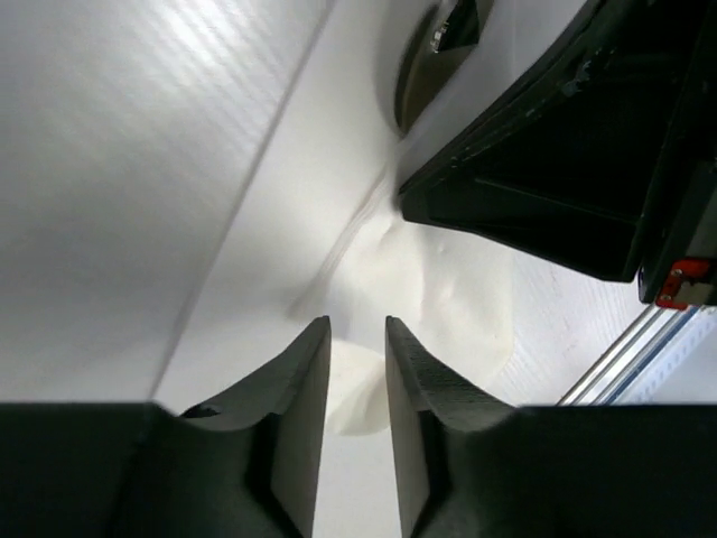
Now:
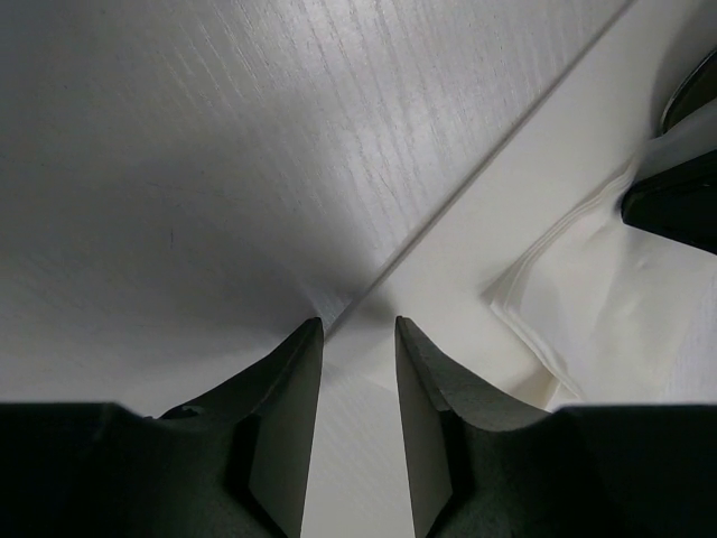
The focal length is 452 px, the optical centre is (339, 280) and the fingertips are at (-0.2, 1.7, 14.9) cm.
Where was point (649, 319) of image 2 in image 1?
[471, 294]
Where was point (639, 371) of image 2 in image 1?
[482, 339]
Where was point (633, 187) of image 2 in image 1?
[400, 189]
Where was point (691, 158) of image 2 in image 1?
[436, 152]
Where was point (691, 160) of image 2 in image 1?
[436, 154]
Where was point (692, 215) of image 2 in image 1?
[448, 204]
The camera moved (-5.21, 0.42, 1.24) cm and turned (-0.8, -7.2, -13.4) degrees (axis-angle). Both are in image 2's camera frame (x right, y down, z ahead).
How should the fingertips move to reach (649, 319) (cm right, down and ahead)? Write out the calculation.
In image 1: (471, 294)
Lens distortion: too large to triangulate
Estimated depth ≈ 20.3 cm
Right of the camera ≈ 14.5 cm
Down from the camera ≈ 1.8 cm
Offset = (right, down, depth) − fingertips = (14.5, 1.8, 20.3) − (-0.2, 1.7, 14.9) = (14.7, 0.1, 5.4) cm
Would closing now pinch that exact spot? no
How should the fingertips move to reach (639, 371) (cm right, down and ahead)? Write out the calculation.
In image 1: (482, 339)
Lens distortion: small
With the camera's turn undone = (482, 339) rotated by (0.8, 7.2, 13.4) degrees = (528, 375)
Shift in x = 528 − 639 = -111 px
Pixels from centre = 528 − 339 = 189 px
Depth = (focal length × move right − pixels from centre × move ahead) ÷ shift = (452 × (-5.21) − 189 × 1.24) ÷ (-111) = (-2354.92 − 234.36) ÷ (-111) = -2589.28 ÷ (-111) = 23.3 cm
Right of the camera ≈ 16.1 cm
Down from the camera ≈ 4.8 cm
Offset = (right, down, depth) − fingertips = (16.1, 4.8, 23.3) − (-0.2, 1.7, 14.9) = (16.3, 3.1, 8.4) cm
Would closing now pinch that exact spot? no
